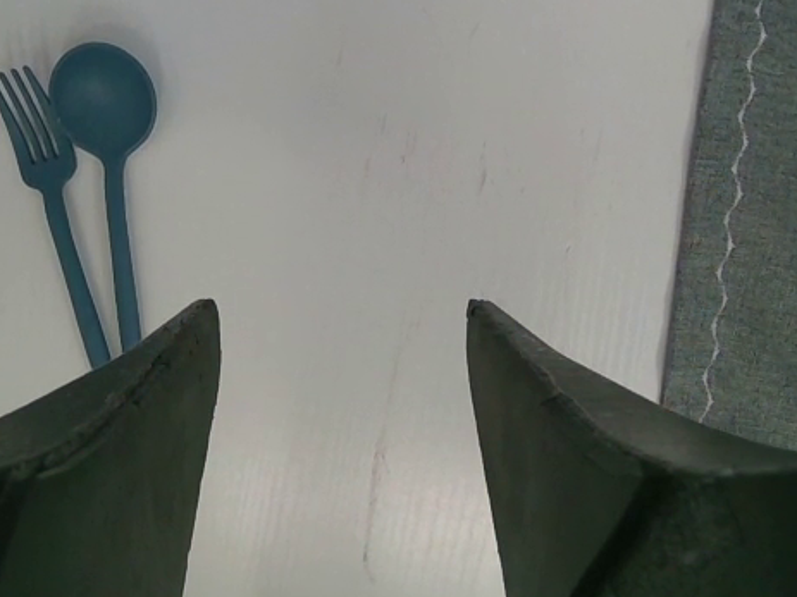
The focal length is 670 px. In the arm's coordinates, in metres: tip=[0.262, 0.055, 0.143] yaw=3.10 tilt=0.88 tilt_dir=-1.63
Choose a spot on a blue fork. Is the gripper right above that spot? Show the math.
Blue fork: pixel (45, 160)
Where the gripper would land: (339, 279)
Offset right in the picture ≈ -0.120 m
Offset up in the picture ≈ 0.051 m
Picture right, in the arm's axes = (cos(yaw), sin(yaw)) = (cos(3.10), sin(3.10)) = (-0.999, 0.042)
Picture up, in the arm's axes = (-sin(yaw), cos(yaw)) = (-0.042, -0.999)
Move = offset right × picture right + offset up × picture up = -0.120 × (-0.999, 0.042) + 0.051 × (-0.042, -0.999) = (0.118, -0.056) m
New position = tip + move = (0.262, 0.055) + (0.118, -0.056) = (0.380, -0.001) m
Distance to move = √(0.118² + (-0.056)²) = 0.131 m
Lined up (within 0.02 m)? 0.131 ≥ 0.02, so no
